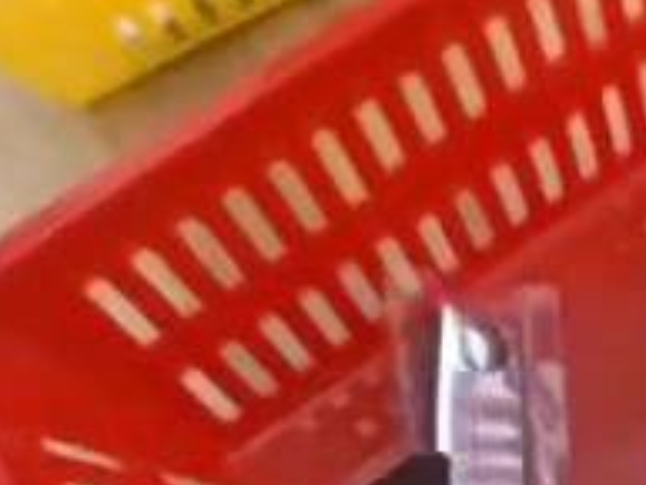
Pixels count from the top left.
**Give the range difference of the spot at (85, 145) relative to the spot at (567, 112). Answer in mm. Just the number.**
60

**Guess how far the spot at (590, 356) is from the lens. Answer in mm. Just the number.**
166

**If I'm looking through this camera, how far away is the spot at (476, 222) in mm? Just the number.**
171

